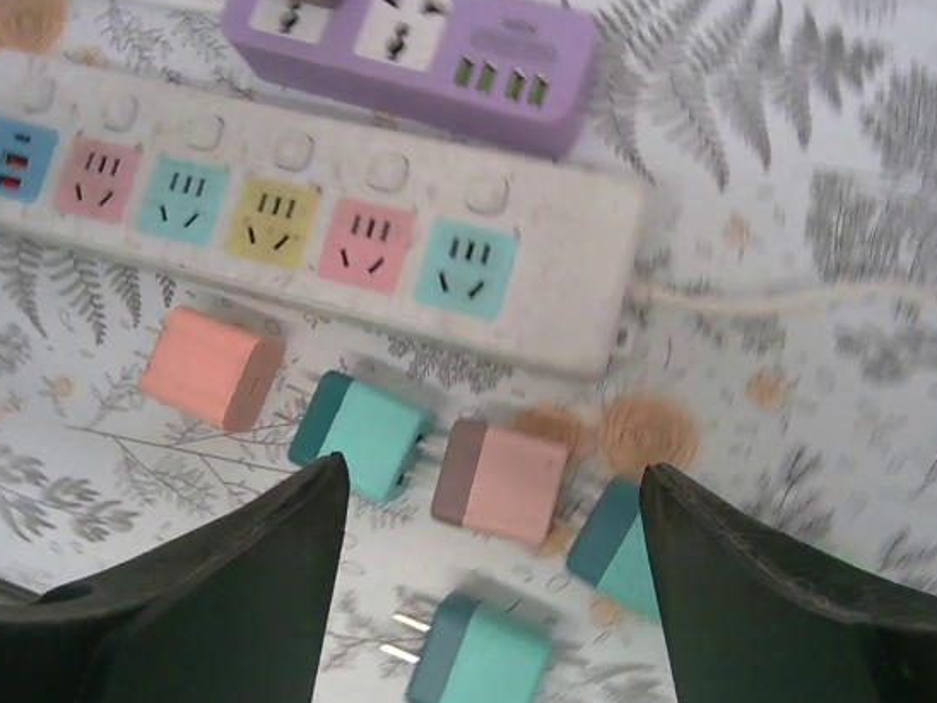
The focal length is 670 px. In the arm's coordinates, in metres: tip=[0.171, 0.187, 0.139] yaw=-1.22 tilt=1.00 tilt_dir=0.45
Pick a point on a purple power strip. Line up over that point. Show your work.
Purple power strip: pixel (476, 62)
Going straight down, the gripper lands at: (540, 474)
Offset right in the image ≈ -0.025 m
Offset up in the image ≈ 0.164 m
Image right, in the arm's axes = (cos(yaw), sin(yaw)) = (cos(-1.22), sin(-1.22)) = (0.344, -0.939)
Image up, in the arm's axes = (-sin(yaw), cos(yaw)) = (0.939, 0.344)
Move = offset right × image right + offset up × image up = -0.025 × (0.344, -0.939) + 0.164 × (0.939, 0.344) = (0.145, 0.080) m
Target = tip + move = (0.171, 0.187) + (0.145, 0.080) = (0.316, 0.267) m
Distance to move = √(0.145² + 0.080²) = 0.166 m
Lined up to begin with (within 0.02 m)? 0.166 ≥ 0.02, so no
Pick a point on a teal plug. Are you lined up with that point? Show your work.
Teal plug: pixel (358, 421)
Going straight down, the gripper lands at: (540, 474)
Offset right in the image ≈ -0.071 m
Offset up in the image ≈ 0.019 m
Image right, in the arm's axes = (cos(yaw), sin(yaw)) = (cos(-1.22), sin(-1.22)) = (0.344, -0.939)
Image up, in the arm's axes = (-sin(yaw), cos(yaw)) = (0.939, 0.344)
Move = offset right × image right + offset up × image up = -0.071 × (0.344, -0.939) + 0.019 × (0.939, 0.344) = (-0.007, 0.073) m
Target = tip + move = (0.171, 0.187) + (-0.007, 0.073) = (0.164, 0.260) m
Distance to move = √((-0.007)² + 0.073²) = 0.073 m
Lined up (within 0.02 m)? 0.073 ≥ 0.02, so no
